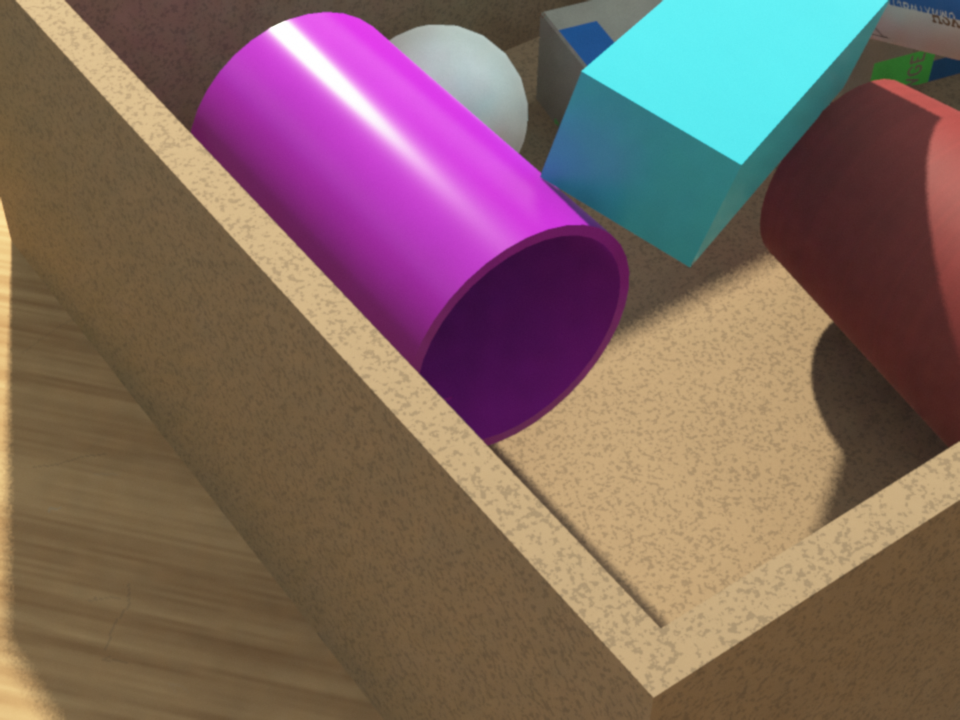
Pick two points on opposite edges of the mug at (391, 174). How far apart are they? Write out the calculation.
Actual size ≈ 12.3 cm
Opposite edges: (259, 35), (584, 377)
Size in pixels = √((584 − 259)² + (377 − 35)²) = 472 px
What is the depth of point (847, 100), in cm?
45.9
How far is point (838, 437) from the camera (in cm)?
47.0
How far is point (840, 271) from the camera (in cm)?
44.7
